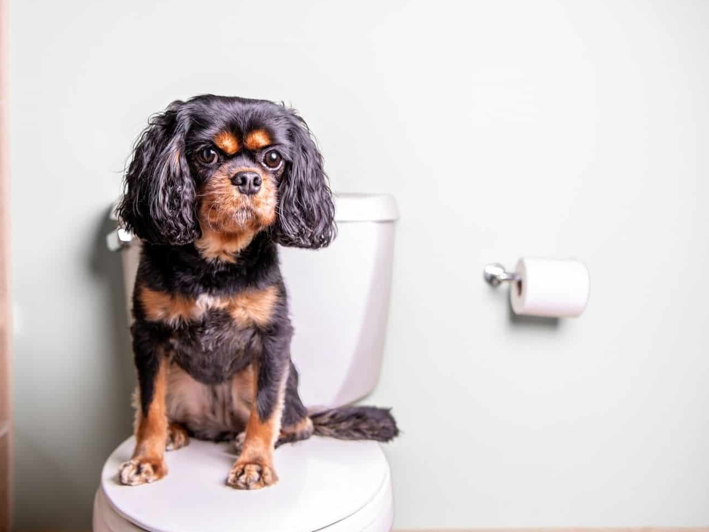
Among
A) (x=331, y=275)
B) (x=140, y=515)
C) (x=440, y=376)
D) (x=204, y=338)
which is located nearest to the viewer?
(x=140, y=515)

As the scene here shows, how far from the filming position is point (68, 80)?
131 cm

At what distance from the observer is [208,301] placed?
1.01 m

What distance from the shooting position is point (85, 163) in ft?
4.36

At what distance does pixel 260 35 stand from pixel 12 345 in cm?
86

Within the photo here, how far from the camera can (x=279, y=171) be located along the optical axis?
981mm

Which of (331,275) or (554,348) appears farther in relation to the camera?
(554,348)

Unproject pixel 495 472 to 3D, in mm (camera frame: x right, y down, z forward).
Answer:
(321, 471, 1489)

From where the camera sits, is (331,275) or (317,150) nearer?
(317,150)

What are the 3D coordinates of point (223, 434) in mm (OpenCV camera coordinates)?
(-233, 298, 1131)

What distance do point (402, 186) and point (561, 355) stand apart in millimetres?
526

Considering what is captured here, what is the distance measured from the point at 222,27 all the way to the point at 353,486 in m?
0.95

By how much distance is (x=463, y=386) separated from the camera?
146 cm

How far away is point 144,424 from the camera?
1012mm

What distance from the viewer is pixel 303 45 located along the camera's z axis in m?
1.35

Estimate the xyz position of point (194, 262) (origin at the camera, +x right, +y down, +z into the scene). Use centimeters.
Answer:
(-25, -1, 101)

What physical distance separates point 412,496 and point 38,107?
118 cm

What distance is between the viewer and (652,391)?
1498mm

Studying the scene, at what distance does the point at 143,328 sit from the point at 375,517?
468mm

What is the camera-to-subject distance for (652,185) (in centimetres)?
145

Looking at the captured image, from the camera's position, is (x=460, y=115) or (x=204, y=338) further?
(x=460, y=115)

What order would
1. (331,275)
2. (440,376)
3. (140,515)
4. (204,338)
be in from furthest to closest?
(440,376), (331,275), (204,338), (140,515)

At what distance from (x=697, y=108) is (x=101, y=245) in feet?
4.36
